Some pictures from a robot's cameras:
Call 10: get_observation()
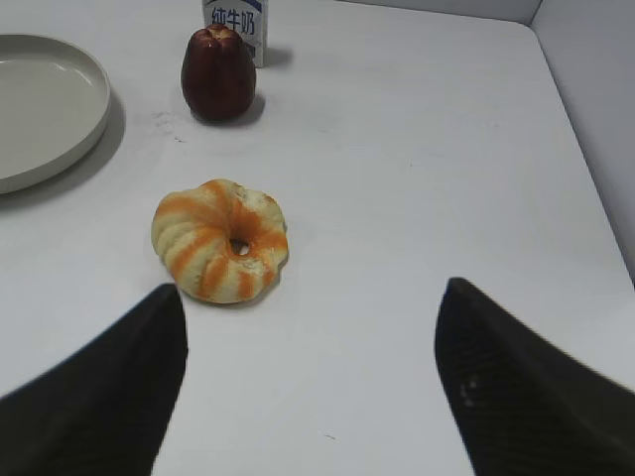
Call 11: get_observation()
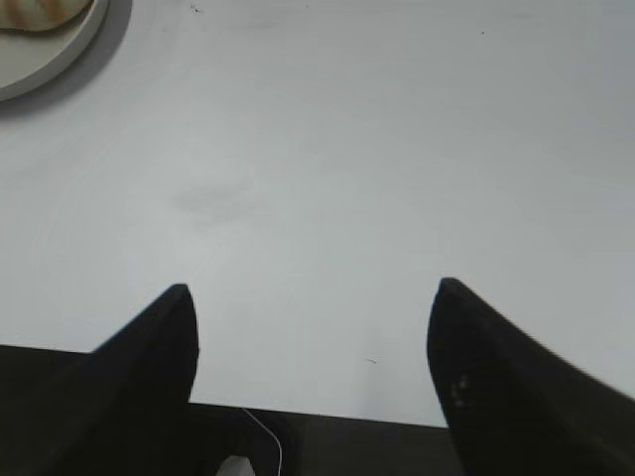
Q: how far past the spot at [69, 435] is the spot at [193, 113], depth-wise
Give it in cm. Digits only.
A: 29.8
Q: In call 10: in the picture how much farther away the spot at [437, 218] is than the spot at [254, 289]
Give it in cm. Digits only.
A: 7.3
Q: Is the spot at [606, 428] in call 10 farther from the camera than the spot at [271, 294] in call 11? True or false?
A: false
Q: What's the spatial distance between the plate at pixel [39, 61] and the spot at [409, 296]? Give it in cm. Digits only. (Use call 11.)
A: 32.1
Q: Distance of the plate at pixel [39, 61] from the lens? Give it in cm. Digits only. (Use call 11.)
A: 36.7
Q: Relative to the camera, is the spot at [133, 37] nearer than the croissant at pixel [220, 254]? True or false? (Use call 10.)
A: false
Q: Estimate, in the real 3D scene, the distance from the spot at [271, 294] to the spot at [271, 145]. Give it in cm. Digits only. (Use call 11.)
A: 10.9
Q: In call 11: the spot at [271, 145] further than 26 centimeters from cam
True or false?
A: true
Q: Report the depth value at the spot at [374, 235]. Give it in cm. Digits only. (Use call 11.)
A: 33.7
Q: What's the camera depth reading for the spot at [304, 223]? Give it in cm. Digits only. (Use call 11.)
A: 34.0
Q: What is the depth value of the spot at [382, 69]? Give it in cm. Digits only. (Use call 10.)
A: 55.0
